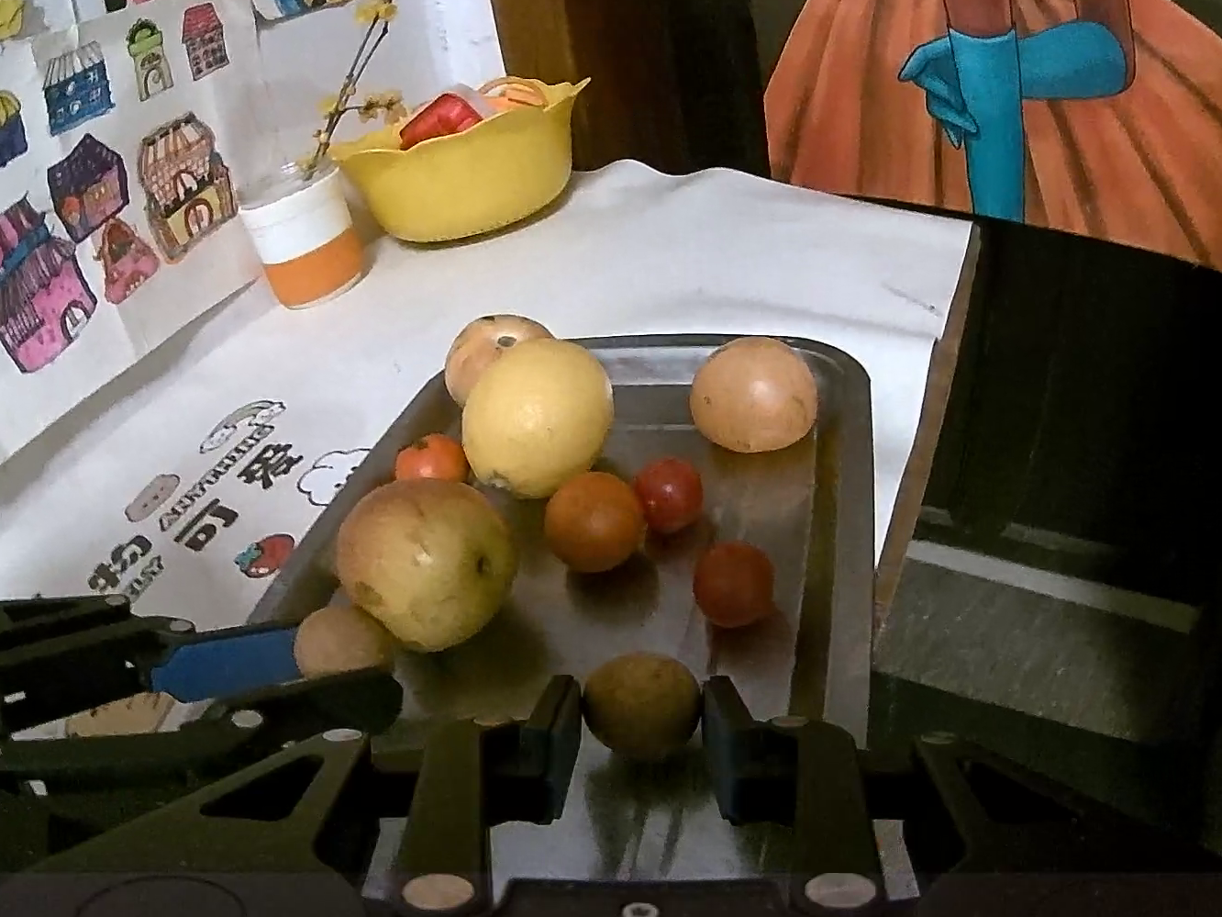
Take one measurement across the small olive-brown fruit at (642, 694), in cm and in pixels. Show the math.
Physical size ≈ 2.4 cm
Opposite edges: (642, 652), (642, 762)
Size in pixels = 762 - 652 = 110 px
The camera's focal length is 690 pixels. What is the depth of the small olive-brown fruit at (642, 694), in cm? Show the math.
Depth = focal length · physical size / size in pixels = 690 · 2.4 / 110 = 15.1 cm
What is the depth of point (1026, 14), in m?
0.464
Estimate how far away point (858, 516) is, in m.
0.209
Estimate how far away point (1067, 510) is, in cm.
86.2
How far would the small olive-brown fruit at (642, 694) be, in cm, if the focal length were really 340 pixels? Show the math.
Depth = focal length · physical size / size in pixels = 340 · 2.4 / 110 = 7.4 cm
